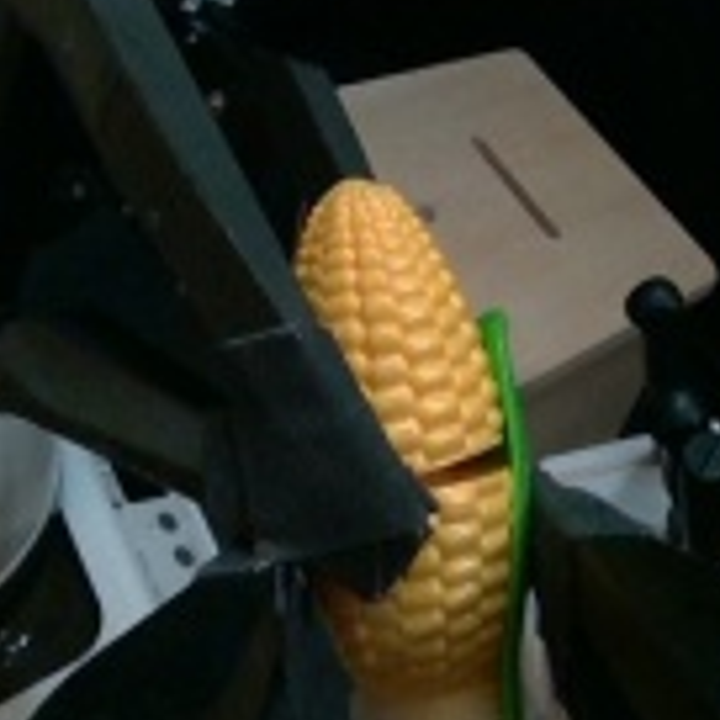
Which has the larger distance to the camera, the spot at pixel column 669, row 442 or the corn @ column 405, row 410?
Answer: the spot at pixel column 669, row 442
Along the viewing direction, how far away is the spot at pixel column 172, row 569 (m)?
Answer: about 0.316 m
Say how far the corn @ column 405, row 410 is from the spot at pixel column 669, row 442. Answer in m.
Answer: about 0.130 m
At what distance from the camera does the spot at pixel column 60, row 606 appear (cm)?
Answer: about 29.7 cm
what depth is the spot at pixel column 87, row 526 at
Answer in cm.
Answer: about 30.9 cm
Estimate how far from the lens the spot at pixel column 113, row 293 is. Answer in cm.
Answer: about 43.6 cm
